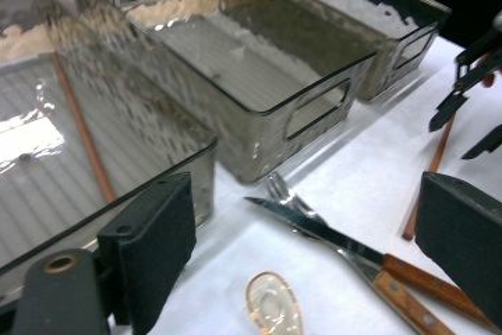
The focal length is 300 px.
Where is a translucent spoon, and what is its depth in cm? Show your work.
Location: (275, 311)
Opposite edges: (251, 313), (295, 299)
Size in the image = √((295 - 251)² + (313 - 299)²) = 46 px
Actual size ≈ 2.9 cm
Depth = focal length × actual size / size in the image = 300 × 2.9 / 46 = 18.9 cm
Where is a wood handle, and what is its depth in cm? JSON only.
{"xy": [416, 317], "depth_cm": 18.6}
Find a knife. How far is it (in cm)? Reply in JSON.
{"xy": [373, 264], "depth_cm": 20.6}
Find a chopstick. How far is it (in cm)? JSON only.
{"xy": [435, 164], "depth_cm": 29.3}
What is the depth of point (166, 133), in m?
0.213
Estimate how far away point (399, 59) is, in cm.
32.9
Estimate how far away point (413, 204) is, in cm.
26.0
